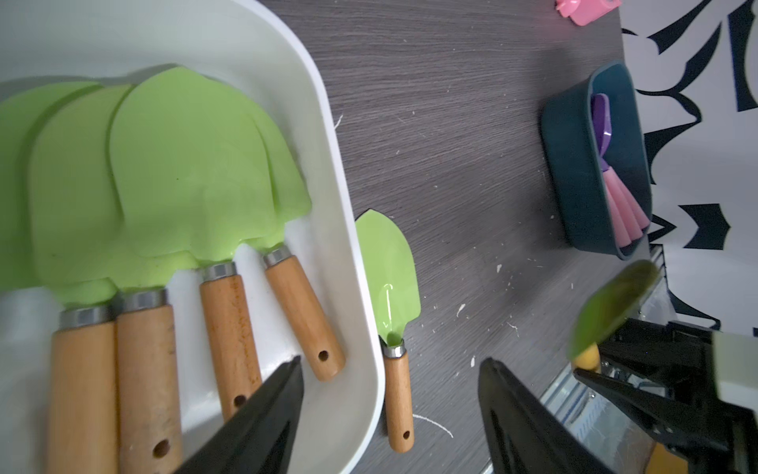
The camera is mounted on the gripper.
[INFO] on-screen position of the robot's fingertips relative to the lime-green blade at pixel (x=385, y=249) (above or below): below
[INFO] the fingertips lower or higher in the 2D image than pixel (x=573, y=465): higher
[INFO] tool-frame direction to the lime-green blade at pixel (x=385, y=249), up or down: down
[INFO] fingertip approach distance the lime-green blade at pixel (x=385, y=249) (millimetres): 131
